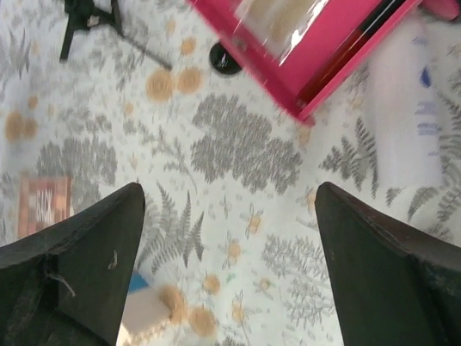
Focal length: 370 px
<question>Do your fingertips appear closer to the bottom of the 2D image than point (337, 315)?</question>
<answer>No.</answer>
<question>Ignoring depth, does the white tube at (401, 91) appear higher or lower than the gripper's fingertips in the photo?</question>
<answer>Higher.</answer>
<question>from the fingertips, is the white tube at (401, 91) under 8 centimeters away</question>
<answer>No.</answer>
